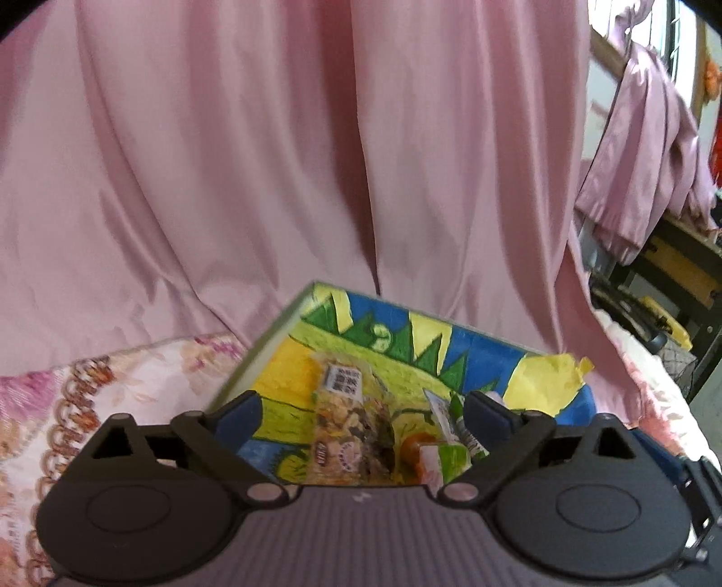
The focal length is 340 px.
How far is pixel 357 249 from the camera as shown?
0.426m

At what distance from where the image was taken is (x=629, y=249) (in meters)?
0.611

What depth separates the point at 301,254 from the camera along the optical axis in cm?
40.2

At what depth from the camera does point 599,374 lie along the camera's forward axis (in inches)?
13.98

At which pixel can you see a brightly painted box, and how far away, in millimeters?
(406, 334), 388 millimeters

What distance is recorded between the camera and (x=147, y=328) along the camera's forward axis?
302 mm

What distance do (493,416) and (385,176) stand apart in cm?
28.4

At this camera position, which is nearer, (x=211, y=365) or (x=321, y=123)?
(x=211, y=365)

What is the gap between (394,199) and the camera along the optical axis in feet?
1.144

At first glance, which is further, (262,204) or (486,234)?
(486,234)

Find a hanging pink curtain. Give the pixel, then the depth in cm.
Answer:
(271,158), 32.4 cm

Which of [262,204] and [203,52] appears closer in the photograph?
[203,52]

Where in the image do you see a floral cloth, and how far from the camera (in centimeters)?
[90,393], 22.1 centimeters

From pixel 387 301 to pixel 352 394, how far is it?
167mm

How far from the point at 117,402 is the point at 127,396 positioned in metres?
0.012

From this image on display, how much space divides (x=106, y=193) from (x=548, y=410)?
23.40 inches

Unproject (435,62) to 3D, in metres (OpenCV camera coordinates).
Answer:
(0.071, -0.245, 0.254)

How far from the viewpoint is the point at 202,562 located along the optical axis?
37mm

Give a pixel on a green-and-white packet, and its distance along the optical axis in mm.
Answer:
(456, 434), 213 mm

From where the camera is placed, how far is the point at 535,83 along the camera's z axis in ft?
0.910

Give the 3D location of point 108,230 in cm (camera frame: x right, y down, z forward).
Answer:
(-31.1, -10.1, 31.2)
